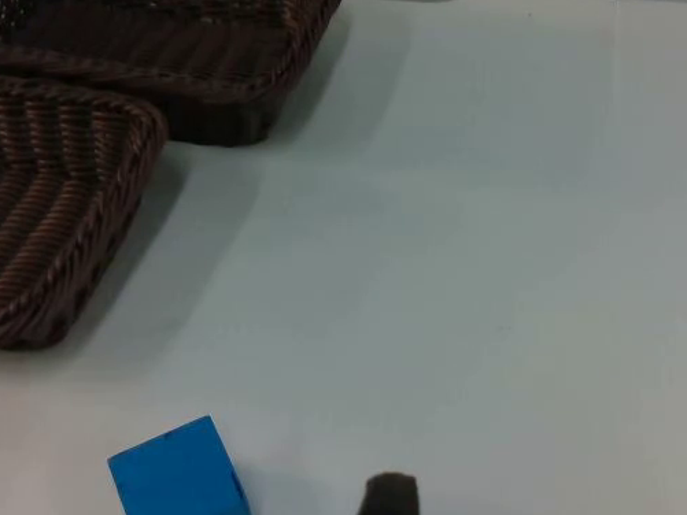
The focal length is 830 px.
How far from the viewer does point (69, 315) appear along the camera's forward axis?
0.47m

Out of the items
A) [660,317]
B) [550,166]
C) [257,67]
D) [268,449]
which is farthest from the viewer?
[257,67]

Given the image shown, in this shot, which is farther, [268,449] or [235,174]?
[235,174]

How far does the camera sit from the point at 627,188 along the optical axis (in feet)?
1.83

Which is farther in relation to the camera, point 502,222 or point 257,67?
point 257,67

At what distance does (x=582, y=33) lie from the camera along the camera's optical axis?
2.241 feet

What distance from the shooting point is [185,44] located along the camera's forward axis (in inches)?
26.16

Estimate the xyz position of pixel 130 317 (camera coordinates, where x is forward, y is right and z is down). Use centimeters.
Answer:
(50.2, -12.6, 3.6)

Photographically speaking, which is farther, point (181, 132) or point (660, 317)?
point (181, 132)

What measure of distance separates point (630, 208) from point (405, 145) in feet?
0.53

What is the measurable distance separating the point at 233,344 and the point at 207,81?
0.571 ft

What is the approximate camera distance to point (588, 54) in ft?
2.18

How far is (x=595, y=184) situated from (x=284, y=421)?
0.27m

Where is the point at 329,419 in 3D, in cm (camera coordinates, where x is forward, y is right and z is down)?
(44.6, -0.7, 8.8)

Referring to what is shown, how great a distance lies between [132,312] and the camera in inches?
19.85

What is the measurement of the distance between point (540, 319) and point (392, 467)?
0.430 feet

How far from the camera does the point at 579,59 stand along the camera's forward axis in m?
0.66

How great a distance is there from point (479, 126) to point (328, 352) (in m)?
0.23

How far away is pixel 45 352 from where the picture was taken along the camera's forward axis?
48.7 cm

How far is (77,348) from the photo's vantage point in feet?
1.60

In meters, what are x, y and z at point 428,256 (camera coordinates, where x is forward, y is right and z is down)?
(0.525, 0.054, 0.000)

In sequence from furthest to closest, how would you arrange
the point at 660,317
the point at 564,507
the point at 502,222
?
the point at 502,222, the point at 660,317, the point at 564,507

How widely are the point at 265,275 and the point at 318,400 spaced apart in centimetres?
9.9
